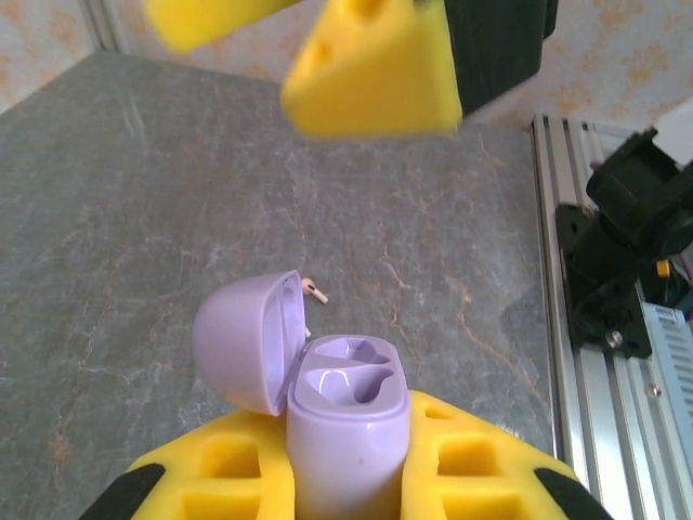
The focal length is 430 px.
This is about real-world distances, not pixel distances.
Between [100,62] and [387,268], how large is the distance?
0.587m

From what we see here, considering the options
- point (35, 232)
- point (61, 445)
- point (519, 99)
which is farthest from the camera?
point (519, 99)

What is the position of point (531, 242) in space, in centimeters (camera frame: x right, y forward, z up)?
(21.3, 47.5, 2.1)

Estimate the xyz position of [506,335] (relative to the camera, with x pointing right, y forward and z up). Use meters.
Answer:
(0.153, 0.394, -0.069)

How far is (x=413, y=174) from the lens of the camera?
53.8cm

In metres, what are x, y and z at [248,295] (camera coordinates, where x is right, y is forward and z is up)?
(-0.015, 0.069, -0.006)

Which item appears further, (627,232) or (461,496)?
(627,232)

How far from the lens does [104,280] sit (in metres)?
0.401

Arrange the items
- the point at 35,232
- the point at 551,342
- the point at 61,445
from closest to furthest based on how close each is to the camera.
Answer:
the point at 61,445 → the point at 551,342 → the point at 35,232

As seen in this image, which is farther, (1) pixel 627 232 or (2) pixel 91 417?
(1) pixel 627 232

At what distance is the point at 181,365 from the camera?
0.352m

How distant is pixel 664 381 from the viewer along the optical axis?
37.4 cm

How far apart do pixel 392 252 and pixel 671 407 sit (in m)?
0.279

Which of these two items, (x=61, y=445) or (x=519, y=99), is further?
(x=519, y=99)

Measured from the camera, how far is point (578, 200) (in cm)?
52.7

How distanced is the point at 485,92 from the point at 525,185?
1.598 feet

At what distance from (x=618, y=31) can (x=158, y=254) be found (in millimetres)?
633

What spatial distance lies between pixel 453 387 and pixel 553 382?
0.092 metres

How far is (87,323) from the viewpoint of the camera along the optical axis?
371 millimetres

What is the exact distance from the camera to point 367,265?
437 millimetres

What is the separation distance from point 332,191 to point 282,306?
0.433m

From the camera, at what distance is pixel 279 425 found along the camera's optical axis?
0.074m

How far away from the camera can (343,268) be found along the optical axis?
1.419 feet
